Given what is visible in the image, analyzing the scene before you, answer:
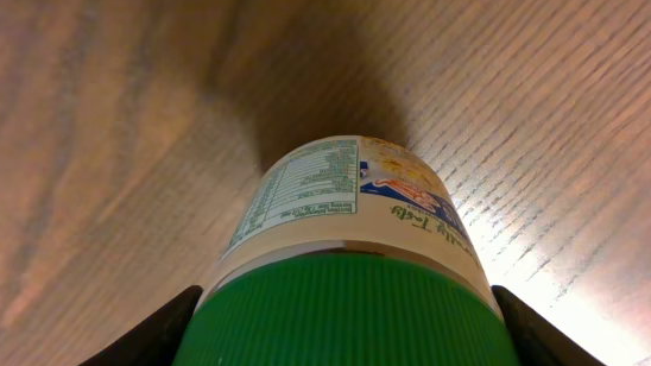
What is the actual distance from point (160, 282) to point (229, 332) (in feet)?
0.393

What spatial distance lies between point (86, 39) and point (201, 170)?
0.186 feet

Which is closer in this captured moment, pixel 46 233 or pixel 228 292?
pixel 228 292

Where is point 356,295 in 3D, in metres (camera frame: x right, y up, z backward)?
(0.005, -0.018, -0.061)

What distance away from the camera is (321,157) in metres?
0.105

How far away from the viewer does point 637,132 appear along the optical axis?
13.5 centimetres

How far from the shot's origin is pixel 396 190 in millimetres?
88

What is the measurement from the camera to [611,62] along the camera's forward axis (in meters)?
0.127

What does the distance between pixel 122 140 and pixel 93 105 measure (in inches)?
0.60

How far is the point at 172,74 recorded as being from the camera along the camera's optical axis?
13.4 centimetres

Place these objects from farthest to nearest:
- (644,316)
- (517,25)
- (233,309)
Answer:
1. (644,316)
2. (517,25)
3. (233,309)

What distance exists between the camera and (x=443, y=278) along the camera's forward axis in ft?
0.225

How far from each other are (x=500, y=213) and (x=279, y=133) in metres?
0.091

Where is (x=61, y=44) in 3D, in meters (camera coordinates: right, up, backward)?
(-0.089, 0.046, -0.132)

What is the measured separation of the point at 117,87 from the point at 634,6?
176 millimetres

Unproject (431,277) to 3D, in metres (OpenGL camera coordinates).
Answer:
(0.019, -0.017, -0.068)

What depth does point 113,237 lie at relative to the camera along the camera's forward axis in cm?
15.9

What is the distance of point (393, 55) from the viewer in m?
0.129

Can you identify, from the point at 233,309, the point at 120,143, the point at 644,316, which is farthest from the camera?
the point at 644,316

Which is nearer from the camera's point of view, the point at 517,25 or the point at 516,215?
the point at 517,25

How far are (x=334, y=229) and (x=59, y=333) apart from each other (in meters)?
0.171

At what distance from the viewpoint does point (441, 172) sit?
0.144 m

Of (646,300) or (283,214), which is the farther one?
(646,300)
